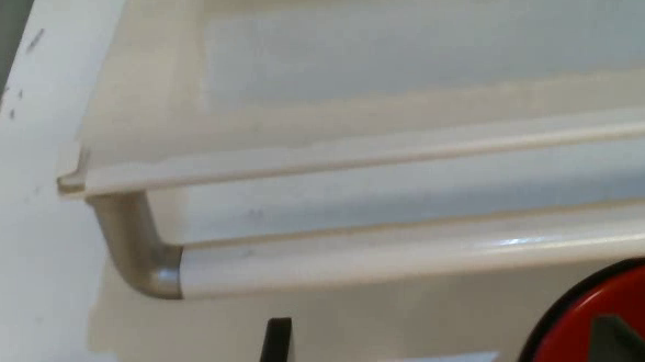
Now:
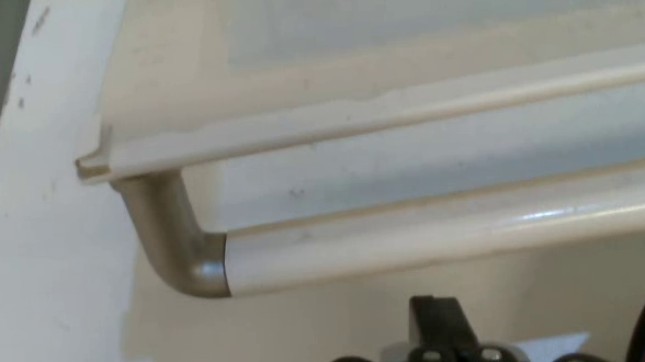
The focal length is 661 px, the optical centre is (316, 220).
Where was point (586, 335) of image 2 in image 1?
[495, 353]
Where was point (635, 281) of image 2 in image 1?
[540, 310]
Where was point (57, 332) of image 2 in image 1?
[30, 324]
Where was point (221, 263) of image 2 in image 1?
[176, 271]
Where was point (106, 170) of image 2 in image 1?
[82, 188]
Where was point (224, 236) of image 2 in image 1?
[181, 248]
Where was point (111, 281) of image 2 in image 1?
[82, 281]
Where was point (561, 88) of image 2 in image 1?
[452, 149]
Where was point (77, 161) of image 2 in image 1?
[58, 179]
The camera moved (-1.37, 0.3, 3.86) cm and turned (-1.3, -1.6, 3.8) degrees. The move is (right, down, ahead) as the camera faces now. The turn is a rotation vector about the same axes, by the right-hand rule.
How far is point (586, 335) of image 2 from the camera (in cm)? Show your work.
In image 1: (495, 353)
Lens distortion: small
With the camera's turn undone = (495, 353) rotated by (1.3, 1.6, -3.8) degrees = (522, 326)
Parallax in x = 522 - 586 = -64 px
Pixels from centre = 522 - 316 = 206 px
Depth = (focal length * move right - pixels from centre * move ahead) / parallax = (661 * (-1.37) - 206 * 3.86) / (-64) = (-905.57 - 795.16) / (-64) = -1700.73 / (-64) = 26.6 cm
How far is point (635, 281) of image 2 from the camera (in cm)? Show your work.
In image 1: (540, 310)
Lens distortion: small
With the camera's turn undone = (540, 310) rotated by (1.3, 1.6, -3.8) degrees = (565, 280)
Parallax in x = 565 - 635 = -70 px
Pixels from centre = 565 - 316 = 249 px
Depth = (focal length * move right - pixels from centre * move ahead) / parallax = (661 * (-1.37) - 249 * 3.86) / (-70) = (-905.57 - 961.14) / (-70) = -1866.71 / (-70) = 26.7 cm
